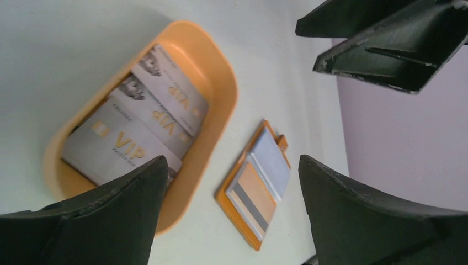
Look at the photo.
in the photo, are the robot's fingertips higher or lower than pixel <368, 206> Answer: higher
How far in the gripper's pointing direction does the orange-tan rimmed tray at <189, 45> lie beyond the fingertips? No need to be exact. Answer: 15 cm
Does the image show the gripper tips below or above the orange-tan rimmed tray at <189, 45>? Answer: below
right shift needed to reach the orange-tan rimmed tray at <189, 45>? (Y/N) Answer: N
